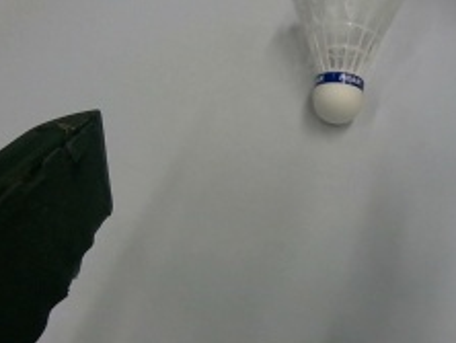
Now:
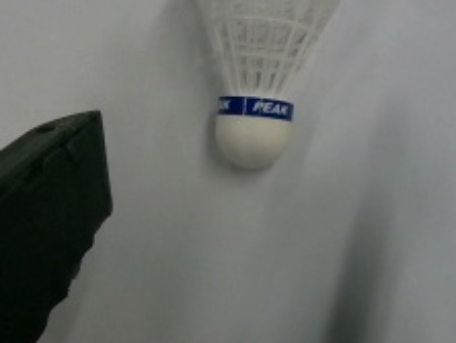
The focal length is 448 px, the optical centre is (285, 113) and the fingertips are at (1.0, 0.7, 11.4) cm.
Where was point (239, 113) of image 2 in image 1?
[330, 81]
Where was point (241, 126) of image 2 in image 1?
[330, 91]
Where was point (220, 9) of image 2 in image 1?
[318, 21]
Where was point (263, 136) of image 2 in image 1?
[344, 99]
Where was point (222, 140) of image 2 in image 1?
[317, 103]
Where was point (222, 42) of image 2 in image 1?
[318, 42]
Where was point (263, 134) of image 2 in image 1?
[345, 97]
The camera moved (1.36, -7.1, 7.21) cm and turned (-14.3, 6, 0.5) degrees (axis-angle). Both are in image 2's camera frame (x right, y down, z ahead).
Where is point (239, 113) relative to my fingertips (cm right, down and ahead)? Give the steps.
Match in image 1: (330, 81)
Lens distortion: small
With the camera's turn undone = (330, 81) rotated by (14.3, -6, -0.5) degrees = (283, -36)
Disparity in y = -36 - 113 = -149 px
Pixels from centre = -36 - 113 = -149 px
Depth = (focal length * move down - pixels from centre * move ahead) / disparity = (448 * (-7.1) - (-149) * 7.21) / (-149) = (-3180.8 - (-1074.29)) / (-149) = -2106.51 / (-149) = 14.1 cm
Right of the camera = (x - centre x) * depth / focal length = (239 - 285) * 14.1 / 448 = -1.4 cm
Down from the camera = (y - centre y) * depth / focal length = (113 - 113) * 14.1 / 448 = 0.0 cm
From the fingertips = (right, down, depth) - fingertips = (-1.4, 0.0, 14.1) - (1.0, 0.7, 11.4) = (-2.4, -0.7, 2.7) cm
If I closed now, would that point be between the fingertips? no
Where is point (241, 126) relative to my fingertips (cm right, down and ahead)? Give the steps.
Match in image 1: (330, 91)
Lens distortion: small
With the camera's turn undone = (330, 91) rotated by (14.3, -6, -0.5) degrees = (283, -25)
Disparity in y = -25 - 126 = -151 px
Pixels from centre = -25 - 113 = -138 px
Depth = (focal length * move down - pixels from centre * move ahead) / disparity = (448 * (-7.1) - (-138) * 7.21) / (-151) = (-3180.8 - (-994.98)) / (-151) = -2185.82 / (-151) = 14.5 cm
Right of the camera = (x - centre x) * depth / focal length = (241 - 285) * 14.5 / 448 = -1.4 cm
Down from the camera = (y - centre y) * depth / focal length = (126 - 113) * 14.5 / 448 = 0.4 cm
From the fingertips = (right, down, depth) - fingertips = (-1.4, 0.4, 14.5) - (1.0, 0.7, 11.4) = (-2.4, -0.3, 3.1) cm
If I closed now, would that point be between the fingertips? no
